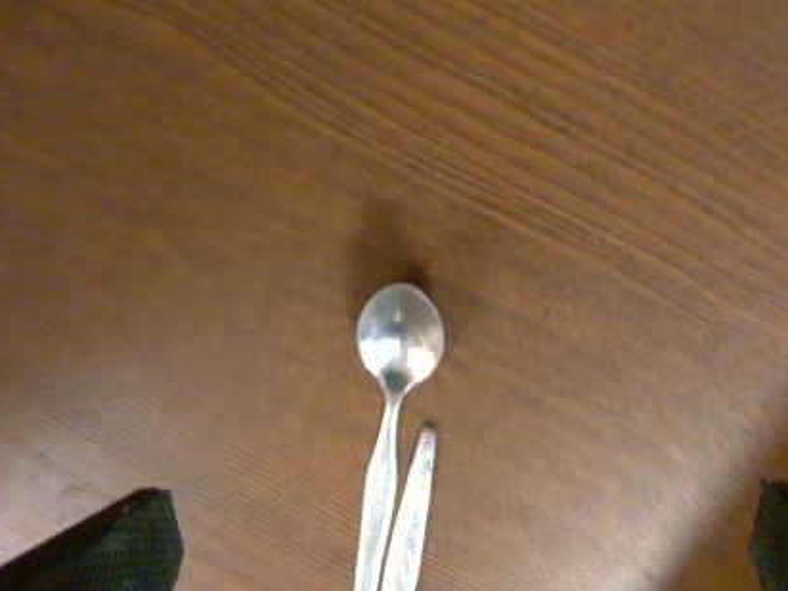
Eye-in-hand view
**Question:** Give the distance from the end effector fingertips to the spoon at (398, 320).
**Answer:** 10.5 cm

